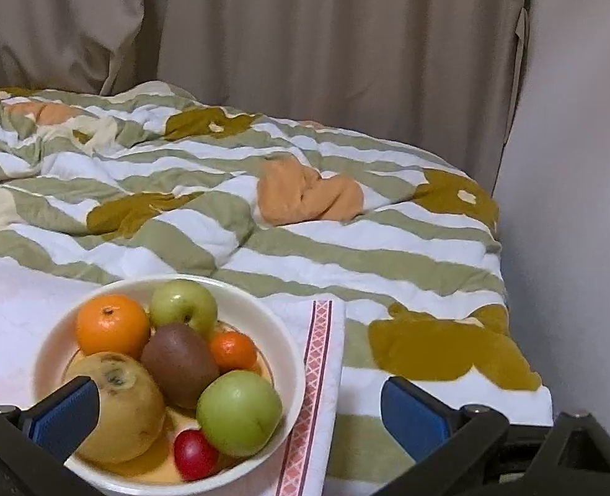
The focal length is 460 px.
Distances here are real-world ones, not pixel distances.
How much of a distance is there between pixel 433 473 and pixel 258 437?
0.204 m

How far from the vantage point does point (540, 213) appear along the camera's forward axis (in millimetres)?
981

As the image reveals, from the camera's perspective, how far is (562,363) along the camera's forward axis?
0.776 m

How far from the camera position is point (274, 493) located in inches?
10.76

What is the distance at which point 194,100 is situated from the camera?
1.423 m

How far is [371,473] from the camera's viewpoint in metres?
0.446

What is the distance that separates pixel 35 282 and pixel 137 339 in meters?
0.176

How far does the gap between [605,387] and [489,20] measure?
1.016 m

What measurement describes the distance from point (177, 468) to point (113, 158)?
89.1cm

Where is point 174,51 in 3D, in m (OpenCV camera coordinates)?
(-0.392, -0.625, 1.330)

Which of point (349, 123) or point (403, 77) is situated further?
point (349, 123)

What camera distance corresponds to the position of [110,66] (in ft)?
4.257

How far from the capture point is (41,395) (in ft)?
0.896

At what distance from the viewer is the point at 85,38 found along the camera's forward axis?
124.4cm

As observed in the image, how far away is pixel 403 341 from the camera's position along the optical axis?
55.1 cm

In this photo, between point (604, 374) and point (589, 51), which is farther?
point (589, 51)

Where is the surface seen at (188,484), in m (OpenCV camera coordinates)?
(-0.066, 0.141, 0.244)

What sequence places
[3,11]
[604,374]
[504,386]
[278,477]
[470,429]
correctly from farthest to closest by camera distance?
[3,11] → [604,374] → [504,386] → [278,477] → [470,429]

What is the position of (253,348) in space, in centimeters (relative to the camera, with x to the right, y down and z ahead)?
(-3.7, 7.4, 33.5)

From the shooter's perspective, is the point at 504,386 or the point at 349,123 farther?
the point at 349,123

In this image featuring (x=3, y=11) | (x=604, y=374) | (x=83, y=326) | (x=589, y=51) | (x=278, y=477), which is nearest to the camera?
(x=278, y=477)

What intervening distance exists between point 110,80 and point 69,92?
0.557 feet

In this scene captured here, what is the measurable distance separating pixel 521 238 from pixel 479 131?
40.9 centimetres
